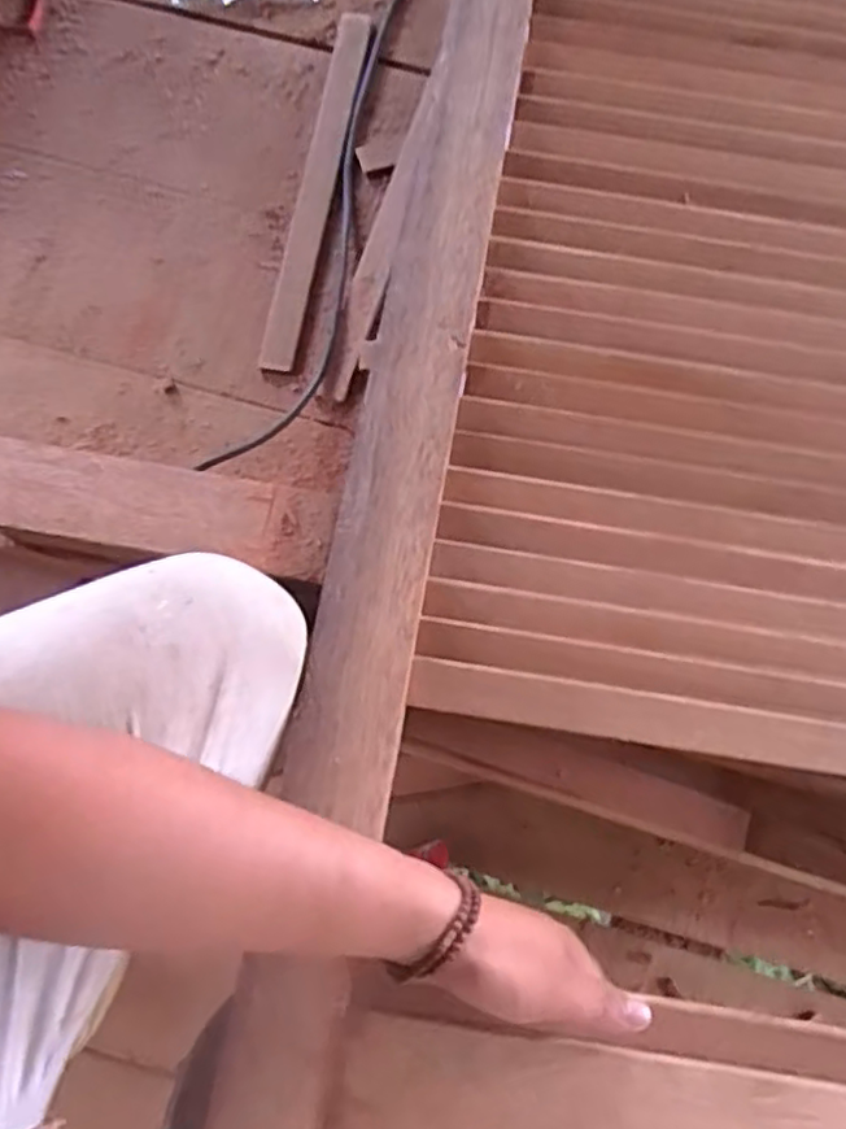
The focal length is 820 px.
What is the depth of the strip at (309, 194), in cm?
77.1
